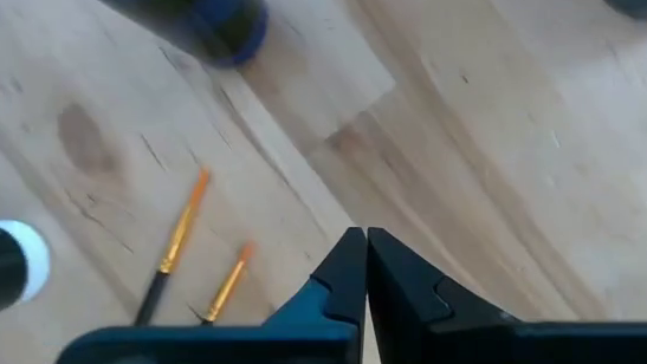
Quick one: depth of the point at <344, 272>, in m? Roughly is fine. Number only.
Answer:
0.08
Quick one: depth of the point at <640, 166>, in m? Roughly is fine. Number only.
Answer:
0.13
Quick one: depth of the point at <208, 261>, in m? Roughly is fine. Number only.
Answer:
0.15
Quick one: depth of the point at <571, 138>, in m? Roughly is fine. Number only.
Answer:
0.13
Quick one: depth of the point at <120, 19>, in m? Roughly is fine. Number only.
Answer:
0.15
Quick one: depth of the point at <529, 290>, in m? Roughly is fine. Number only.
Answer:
0.14
